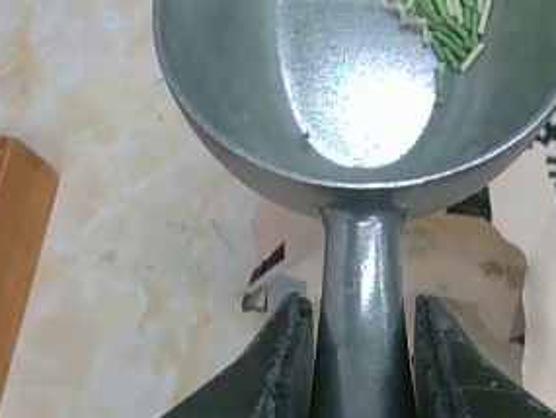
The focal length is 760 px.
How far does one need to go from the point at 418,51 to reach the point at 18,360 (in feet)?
0.97

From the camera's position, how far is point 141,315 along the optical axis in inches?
15.33

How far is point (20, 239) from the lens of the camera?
1.300 feet

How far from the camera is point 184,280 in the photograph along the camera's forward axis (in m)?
0.39

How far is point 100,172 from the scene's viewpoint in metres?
0.43

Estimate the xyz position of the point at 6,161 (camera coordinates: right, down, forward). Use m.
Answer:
(-0.129, -0.023, 0.382)

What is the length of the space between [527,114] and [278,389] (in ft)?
0.24

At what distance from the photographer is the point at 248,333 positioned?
1.228 feet

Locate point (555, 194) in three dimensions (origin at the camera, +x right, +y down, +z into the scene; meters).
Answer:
(0.099, -0.005, 0.264)

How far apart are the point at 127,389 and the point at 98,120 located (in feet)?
0.50

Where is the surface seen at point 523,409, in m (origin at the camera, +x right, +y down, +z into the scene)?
(0.030, 0.024, 0.090)

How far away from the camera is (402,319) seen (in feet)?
0.42

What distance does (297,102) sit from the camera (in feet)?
0.56

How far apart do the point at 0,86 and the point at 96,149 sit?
0.08 m

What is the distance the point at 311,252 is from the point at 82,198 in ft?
0.61

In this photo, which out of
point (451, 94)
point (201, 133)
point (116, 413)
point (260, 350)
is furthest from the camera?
point (116, 413)

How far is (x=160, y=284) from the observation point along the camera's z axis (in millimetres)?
394

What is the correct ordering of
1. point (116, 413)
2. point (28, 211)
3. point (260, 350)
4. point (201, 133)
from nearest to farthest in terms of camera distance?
point (260, 350) → point (201, 133) → point (116, 413) → point (28, 211)

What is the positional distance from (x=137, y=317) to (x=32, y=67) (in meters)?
0.17

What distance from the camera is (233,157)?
5.27 inches

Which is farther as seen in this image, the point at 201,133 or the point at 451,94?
the point at 451,94

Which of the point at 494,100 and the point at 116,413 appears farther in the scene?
the point at 116,413

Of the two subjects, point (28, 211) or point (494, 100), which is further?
point (28, 211)
